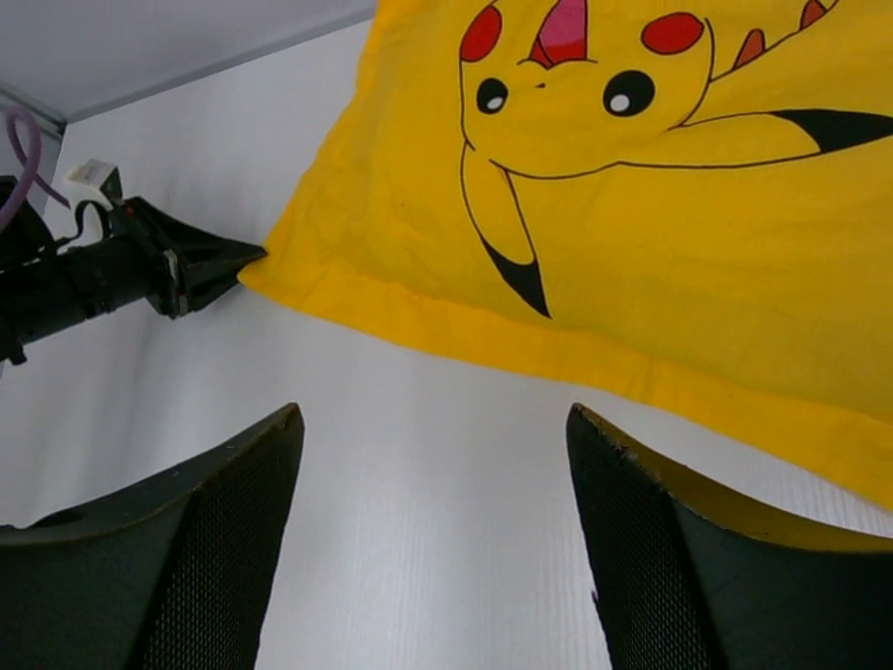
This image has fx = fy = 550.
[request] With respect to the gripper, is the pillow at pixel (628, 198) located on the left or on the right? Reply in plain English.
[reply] The pillow is positioned to the gripper's right.
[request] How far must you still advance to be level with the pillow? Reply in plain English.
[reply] Along the tool axis, the pillow sits beyond the tool tip by 18.1 cm.
